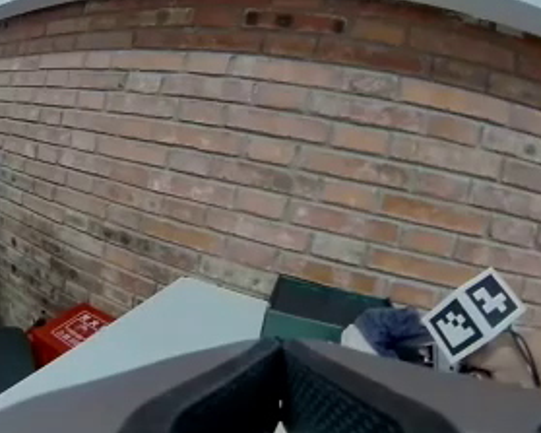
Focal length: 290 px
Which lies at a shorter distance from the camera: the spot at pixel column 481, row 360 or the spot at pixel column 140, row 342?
spot at pixel column 481, row 360

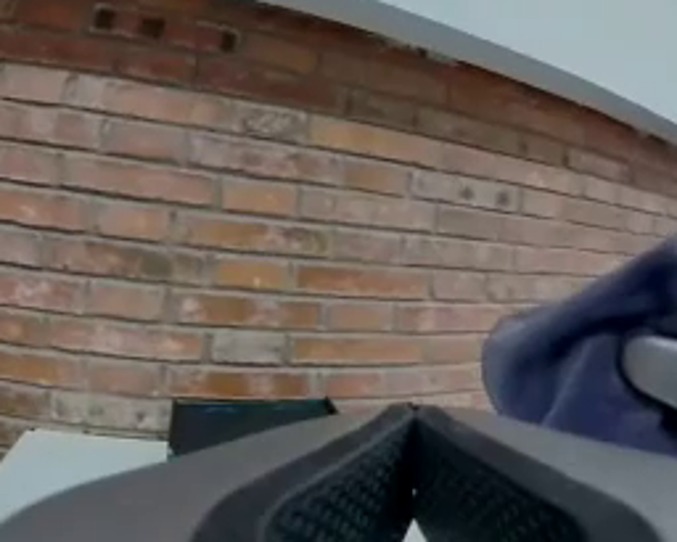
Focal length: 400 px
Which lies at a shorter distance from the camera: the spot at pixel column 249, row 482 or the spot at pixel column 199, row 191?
spot at pixel column 249, row 482

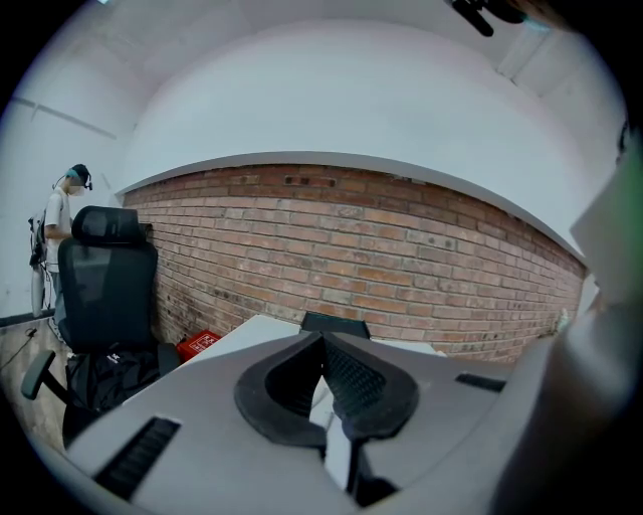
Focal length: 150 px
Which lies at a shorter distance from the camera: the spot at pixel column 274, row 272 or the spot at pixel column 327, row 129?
spot at pixel column 327, row 129

